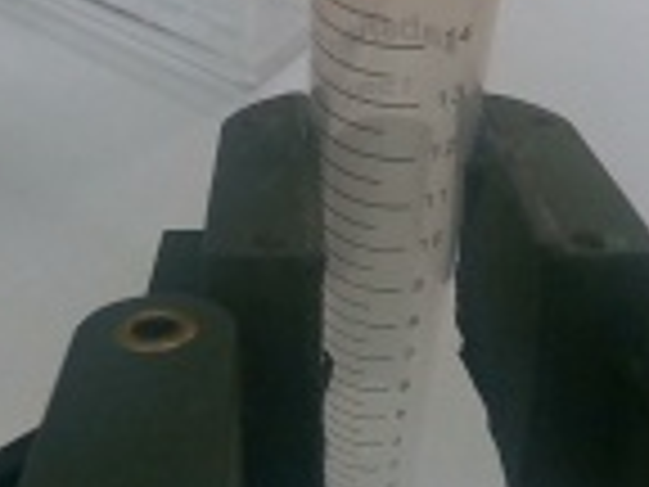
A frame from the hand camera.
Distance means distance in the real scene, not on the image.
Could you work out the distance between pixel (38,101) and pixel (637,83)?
It's about 18.1 centimetres.

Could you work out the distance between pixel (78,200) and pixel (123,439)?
It's about 19.6 centimetres.

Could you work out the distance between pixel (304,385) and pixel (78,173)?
It's about 19.1 centimetres.

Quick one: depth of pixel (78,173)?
Close to 25.8 centimetres.

